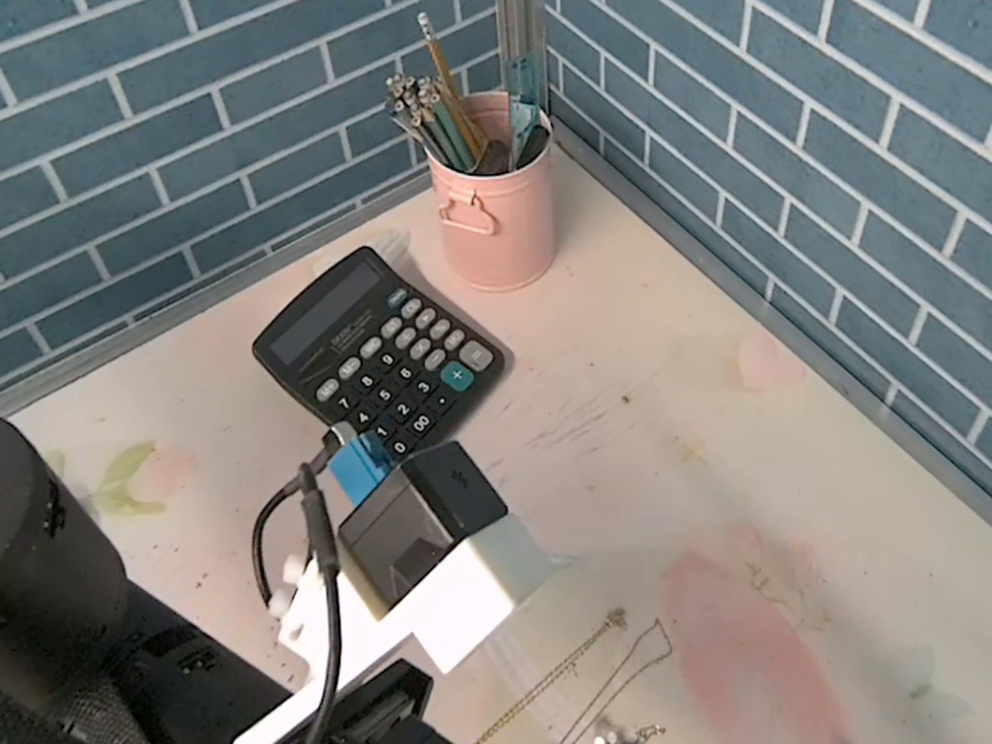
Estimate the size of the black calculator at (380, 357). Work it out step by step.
Real size: about 14.8 cm
Edge pixels: (306, 290), (454, 425)
Size in pixels = sqrt((454 - 306)^2 + (425 - 290)^2) = 200 px
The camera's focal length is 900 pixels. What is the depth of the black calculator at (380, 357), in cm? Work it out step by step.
Distance from the camera = focal length * real size / size in pixels = 900 * 14.8 / 200 = 66.6 cm
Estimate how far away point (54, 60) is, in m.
0.600
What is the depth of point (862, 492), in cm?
61.4
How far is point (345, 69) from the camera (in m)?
0.754
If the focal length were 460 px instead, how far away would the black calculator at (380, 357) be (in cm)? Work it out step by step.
Distance from the camera = focal length * real size / size in pixels = 460 * 14.8 / 200 = 34.0 cm
